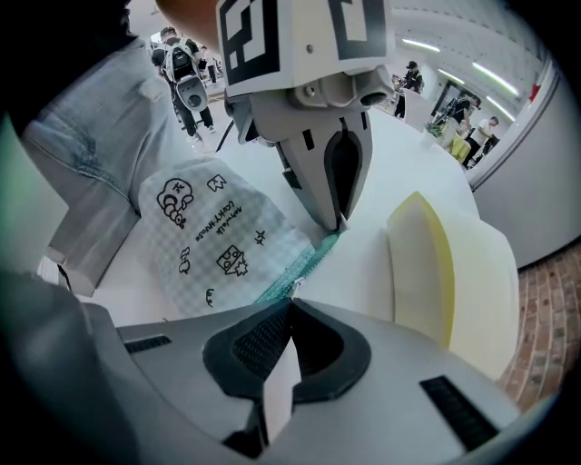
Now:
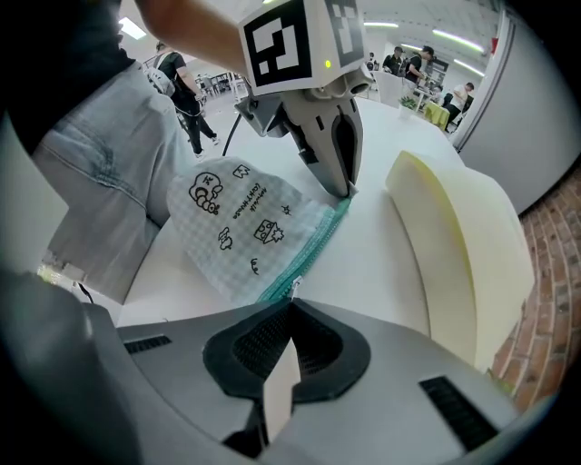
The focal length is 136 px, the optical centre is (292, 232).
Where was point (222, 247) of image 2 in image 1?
[180, 269]
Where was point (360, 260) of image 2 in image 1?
hidden
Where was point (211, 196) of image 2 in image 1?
[180, 206]
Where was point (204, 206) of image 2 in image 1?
[172, 216]
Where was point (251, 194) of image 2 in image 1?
[221, 214]
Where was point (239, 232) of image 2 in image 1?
[199, 257]
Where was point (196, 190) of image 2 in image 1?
[165, 197]
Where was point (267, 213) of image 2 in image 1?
[236, 238]
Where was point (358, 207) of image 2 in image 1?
[346, 245]
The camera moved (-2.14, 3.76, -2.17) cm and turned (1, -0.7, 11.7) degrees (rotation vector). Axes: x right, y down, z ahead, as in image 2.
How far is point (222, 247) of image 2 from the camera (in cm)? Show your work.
Same point in image 1: (180, 269)
Lens distortion: too large to triangulate
Depth by eye ≈ 12.0 cm
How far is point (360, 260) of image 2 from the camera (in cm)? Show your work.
Same point in image 1: hidden, so can't triangulate
Depth by eye ≈ 13.6 cm
